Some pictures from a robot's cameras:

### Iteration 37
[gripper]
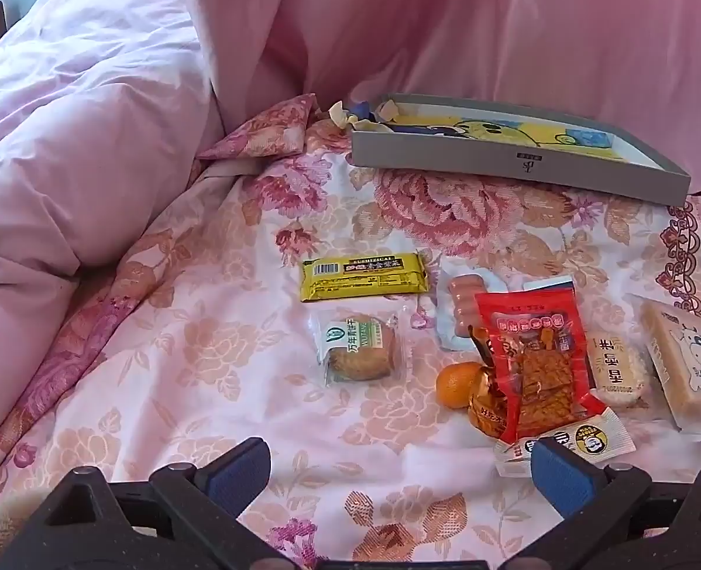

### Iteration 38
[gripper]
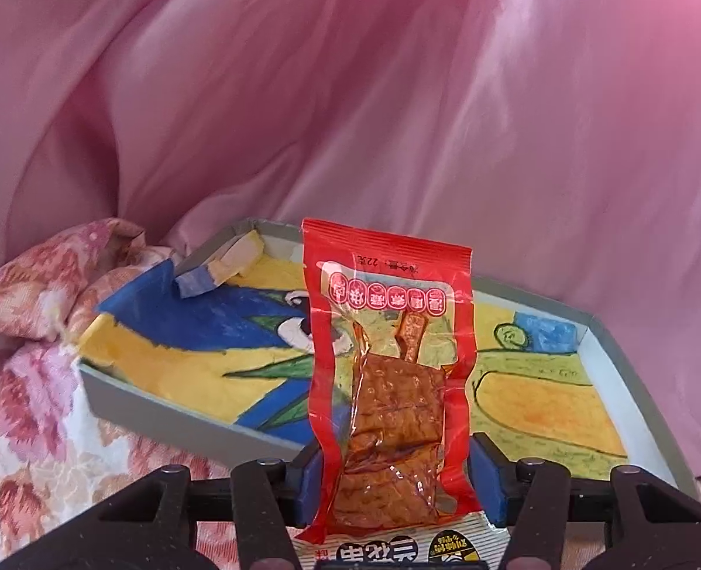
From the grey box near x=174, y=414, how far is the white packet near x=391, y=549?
11.2 cm

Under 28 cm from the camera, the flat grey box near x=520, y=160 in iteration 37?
No

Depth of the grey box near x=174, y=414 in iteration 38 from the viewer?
17.7 cm

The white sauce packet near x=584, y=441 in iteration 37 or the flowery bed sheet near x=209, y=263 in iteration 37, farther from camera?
The flowery bed sheet

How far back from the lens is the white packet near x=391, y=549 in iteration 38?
11.4 cm

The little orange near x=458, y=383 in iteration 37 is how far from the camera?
27.3 cm

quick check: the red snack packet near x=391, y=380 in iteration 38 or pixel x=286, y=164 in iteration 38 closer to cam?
The red snack packet near x=391, y=380 in iteration 38

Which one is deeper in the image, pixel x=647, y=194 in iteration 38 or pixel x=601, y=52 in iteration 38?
Pixel x=647, y=194 in iteration 38

